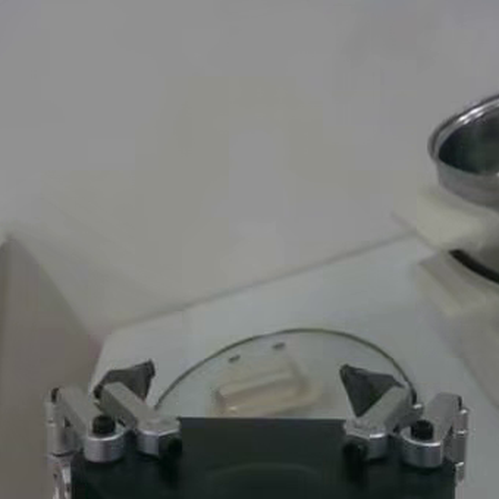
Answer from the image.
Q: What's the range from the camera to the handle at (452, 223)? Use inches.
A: 12.2 in
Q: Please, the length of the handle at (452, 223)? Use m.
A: 0.069 m
